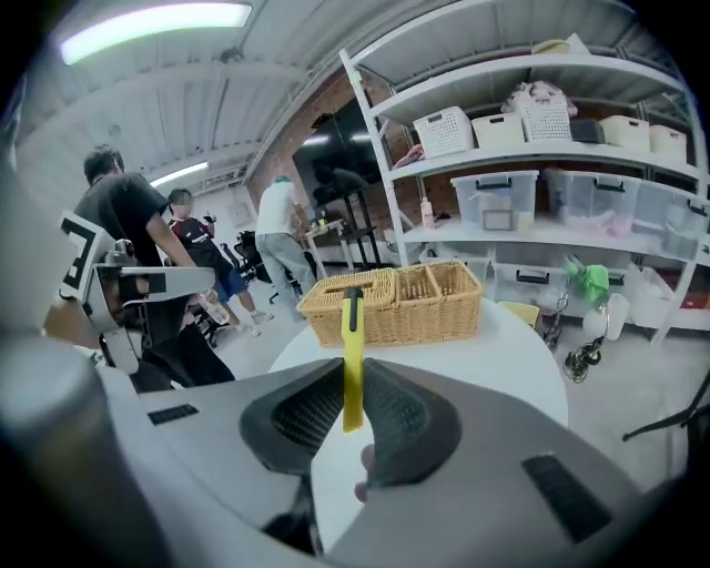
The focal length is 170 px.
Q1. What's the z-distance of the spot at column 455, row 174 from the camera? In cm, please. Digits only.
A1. 117.7

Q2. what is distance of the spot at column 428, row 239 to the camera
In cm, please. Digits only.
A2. 101.3

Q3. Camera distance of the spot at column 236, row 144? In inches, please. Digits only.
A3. 95.7

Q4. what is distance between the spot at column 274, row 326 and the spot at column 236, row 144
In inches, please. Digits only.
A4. 145.9

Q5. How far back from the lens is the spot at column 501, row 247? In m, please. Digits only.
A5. 0.852

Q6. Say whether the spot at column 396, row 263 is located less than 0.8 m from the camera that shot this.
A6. No.

